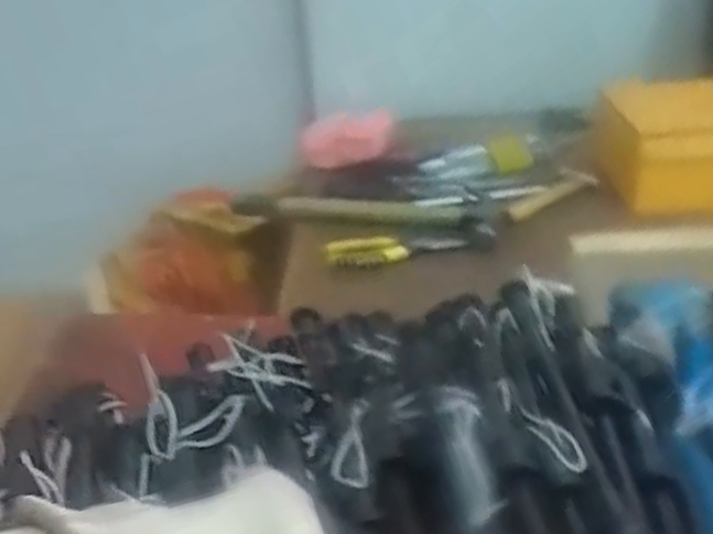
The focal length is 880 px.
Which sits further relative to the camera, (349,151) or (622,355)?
(349,151)

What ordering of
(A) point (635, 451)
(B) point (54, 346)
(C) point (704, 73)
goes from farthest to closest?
(B) point (54, 346) → (C) point (704, 73) → (A) point (635, 451)

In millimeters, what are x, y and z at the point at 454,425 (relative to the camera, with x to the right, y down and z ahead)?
(56, 91, 505)

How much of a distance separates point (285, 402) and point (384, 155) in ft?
2.133

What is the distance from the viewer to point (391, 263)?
1036mm

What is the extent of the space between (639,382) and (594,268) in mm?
403

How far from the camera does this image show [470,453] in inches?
19.46

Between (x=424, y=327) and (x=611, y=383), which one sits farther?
(x=424, y=327)

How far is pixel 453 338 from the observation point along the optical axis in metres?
0.617

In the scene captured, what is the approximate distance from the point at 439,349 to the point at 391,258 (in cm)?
42.7

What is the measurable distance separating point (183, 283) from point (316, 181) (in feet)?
0.790

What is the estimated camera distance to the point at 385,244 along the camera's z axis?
1.028 meters

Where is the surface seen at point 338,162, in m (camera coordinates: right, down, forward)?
(-0.023, -0.137, 1.152)

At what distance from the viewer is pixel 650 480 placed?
0.493 meters

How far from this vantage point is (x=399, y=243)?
1032 mm

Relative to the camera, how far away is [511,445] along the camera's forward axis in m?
0.483

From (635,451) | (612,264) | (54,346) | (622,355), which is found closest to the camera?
(635,451)

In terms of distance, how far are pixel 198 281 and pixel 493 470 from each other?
764mm

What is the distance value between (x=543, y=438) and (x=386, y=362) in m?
0.156

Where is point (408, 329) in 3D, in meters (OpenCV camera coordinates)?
(0.039, 0.046, 0.653)

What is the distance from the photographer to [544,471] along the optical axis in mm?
479

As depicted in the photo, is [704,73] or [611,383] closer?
[611,383]

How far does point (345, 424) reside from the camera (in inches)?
21.10
